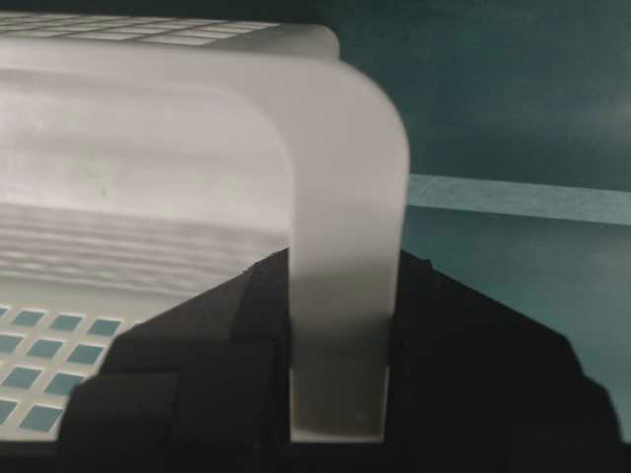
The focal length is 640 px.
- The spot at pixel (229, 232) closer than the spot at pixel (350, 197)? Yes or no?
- No
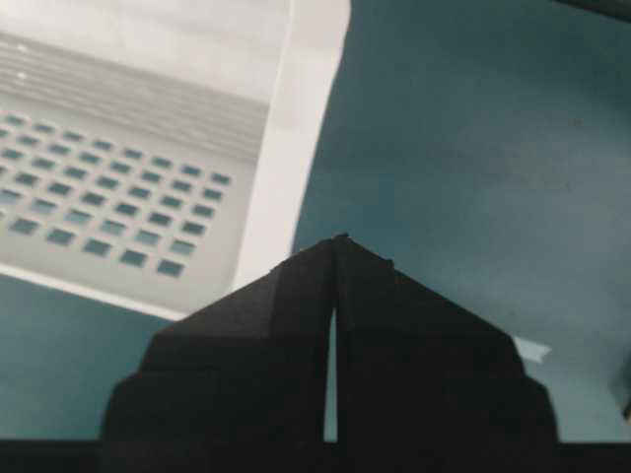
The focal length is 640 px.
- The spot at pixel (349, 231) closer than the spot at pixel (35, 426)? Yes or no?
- Yes
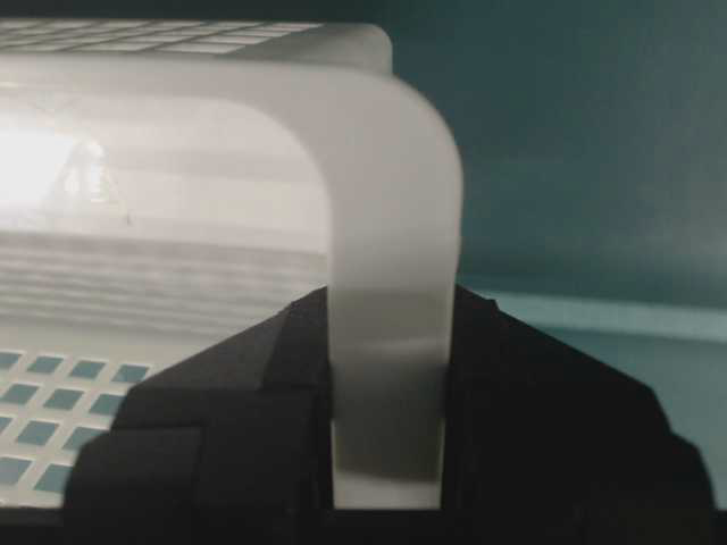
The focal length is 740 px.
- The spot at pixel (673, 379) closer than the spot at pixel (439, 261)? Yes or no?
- No
